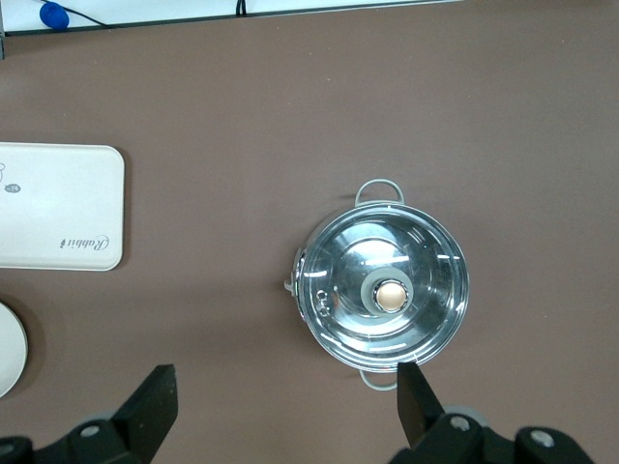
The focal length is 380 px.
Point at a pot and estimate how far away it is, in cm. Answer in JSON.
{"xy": [384, 295], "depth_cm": 48.7}
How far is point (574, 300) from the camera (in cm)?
66.6
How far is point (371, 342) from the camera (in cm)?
58.2
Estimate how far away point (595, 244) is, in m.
0.663
